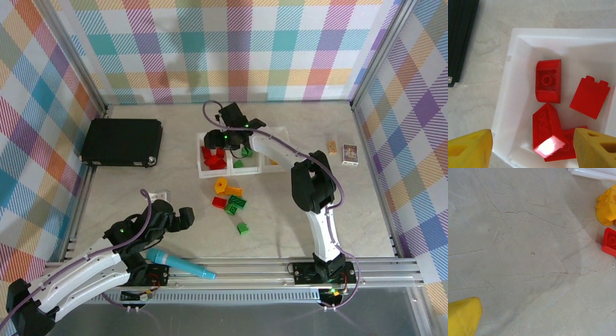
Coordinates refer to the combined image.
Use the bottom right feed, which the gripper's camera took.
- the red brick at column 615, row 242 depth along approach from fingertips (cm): 12
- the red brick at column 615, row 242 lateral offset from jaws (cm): right: 10
